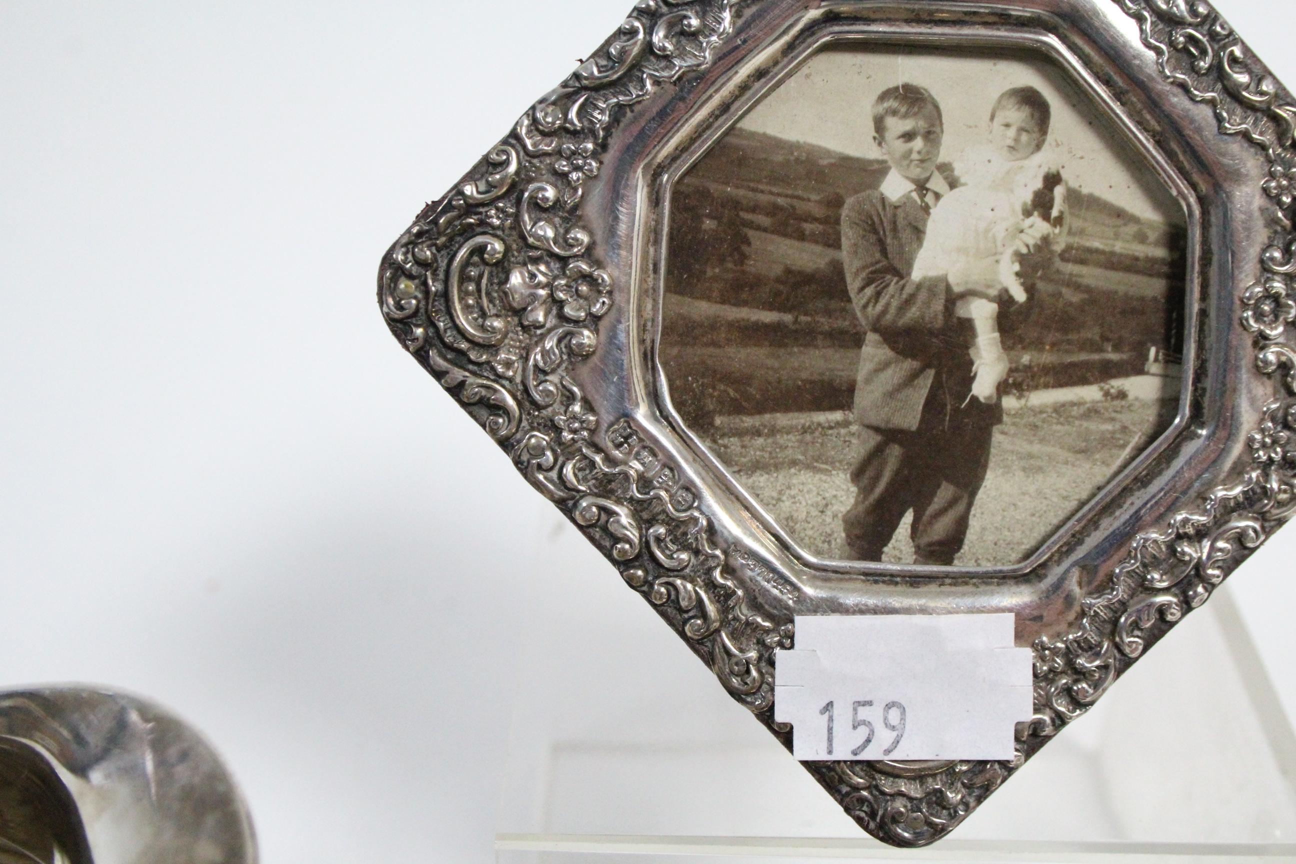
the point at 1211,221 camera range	22.3 cm
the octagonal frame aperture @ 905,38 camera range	22.1 cm
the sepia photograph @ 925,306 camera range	22.4 cm
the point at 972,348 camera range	22.5 cm
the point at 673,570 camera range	22.0 cm
